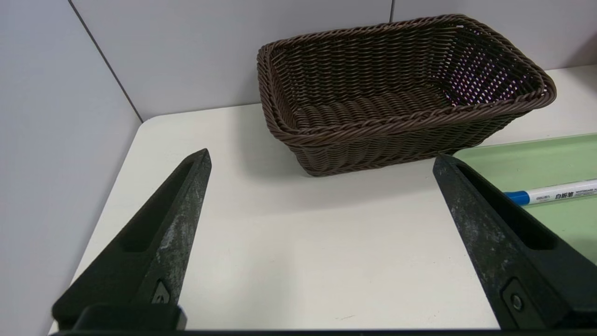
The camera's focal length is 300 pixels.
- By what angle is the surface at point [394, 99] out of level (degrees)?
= 1
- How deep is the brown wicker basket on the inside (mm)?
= 92
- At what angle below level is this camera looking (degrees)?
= 47
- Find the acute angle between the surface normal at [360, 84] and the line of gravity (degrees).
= 80
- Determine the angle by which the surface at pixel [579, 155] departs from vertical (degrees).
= 89
